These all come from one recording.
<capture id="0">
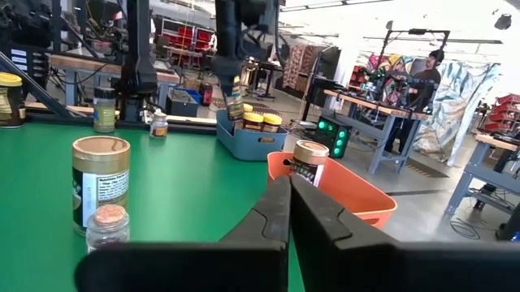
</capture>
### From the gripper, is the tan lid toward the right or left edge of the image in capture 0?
left

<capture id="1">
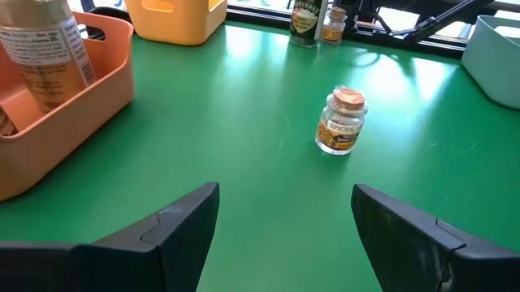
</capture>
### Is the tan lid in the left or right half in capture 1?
right

